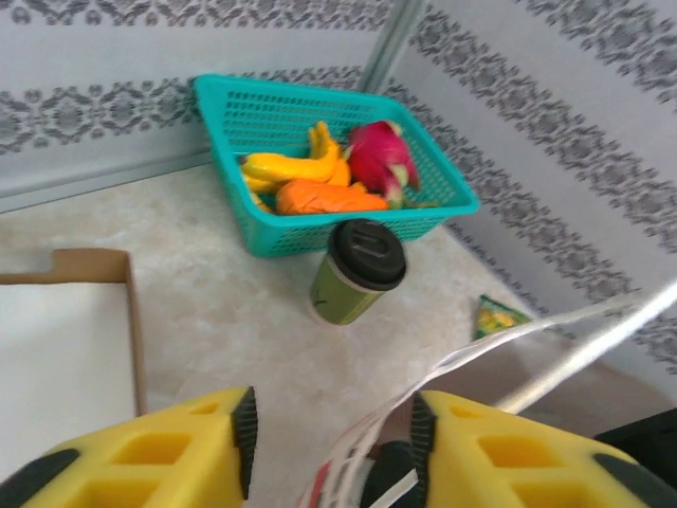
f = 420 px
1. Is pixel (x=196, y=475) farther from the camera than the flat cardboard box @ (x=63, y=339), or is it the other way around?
The flat cardboard box @ (x=63, y=339)
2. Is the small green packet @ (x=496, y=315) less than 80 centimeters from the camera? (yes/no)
Yes
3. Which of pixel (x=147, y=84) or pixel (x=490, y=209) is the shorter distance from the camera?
Pixel (x=147, y=84)
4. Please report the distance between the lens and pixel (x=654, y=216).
About 57.0 centimeters
